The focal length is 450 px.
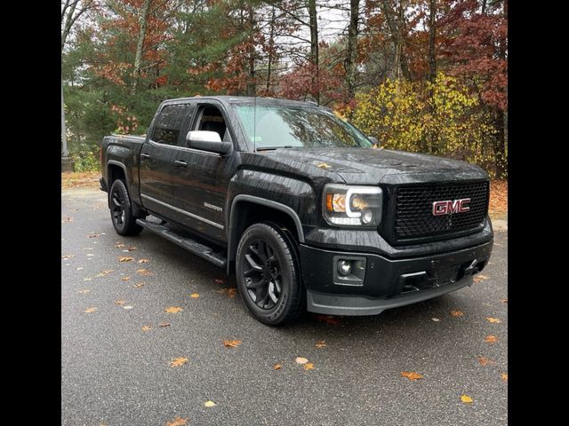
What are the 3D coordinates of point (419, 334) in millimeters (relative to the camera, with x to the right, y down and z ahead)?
(1092, 984, 3658)

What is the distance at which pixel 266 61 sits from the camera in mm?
16688

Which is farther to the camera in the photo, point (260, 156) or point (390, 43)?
point (390, 43)

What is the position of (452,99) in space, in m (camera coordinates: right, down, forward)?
(4.07, -2.74, 10.91)

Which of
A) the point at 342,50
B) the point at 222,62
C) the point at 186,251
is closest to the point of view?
the point at 186,251

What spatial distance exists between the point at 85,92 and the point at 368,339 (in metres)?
24.2

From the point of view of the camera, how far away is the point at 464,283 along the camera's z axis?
12.0ft

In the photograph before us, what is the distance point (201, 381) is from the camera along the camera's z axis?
2949mm

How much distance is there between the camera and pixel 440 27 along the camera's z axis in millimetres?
12336

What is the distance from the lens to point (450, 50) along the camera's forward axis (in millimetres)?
11383

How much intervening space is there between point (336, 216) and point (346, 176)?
11.4 inches

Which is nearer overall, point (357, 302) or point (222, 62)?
point (357, 302)

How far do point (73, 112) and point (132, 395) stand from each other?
25.4m

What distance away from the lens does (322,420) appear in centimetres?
255

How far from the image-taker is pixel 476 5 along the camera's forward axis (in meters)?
11.2

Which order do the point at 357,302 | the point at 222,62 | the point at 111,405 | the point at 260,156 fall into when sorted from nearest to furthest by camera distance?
the point at 111,405, the point at 357,302, the point at 260,156, the point at 222,62

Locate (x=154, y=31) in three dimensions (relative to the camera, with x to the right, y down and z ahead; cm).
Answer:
(-644, -899, 2233)

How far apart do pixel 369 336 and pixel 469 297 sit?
4.80 feet

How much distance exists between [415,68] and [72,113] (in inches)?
737

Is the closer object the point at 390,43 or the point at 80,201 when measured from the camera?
the point at 80,201

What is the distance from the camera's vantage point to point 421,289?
3.29 metres

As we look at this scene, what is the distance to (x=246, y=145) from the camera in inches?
161

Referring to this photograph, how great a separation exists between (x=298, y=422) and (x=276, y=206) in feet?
5.19
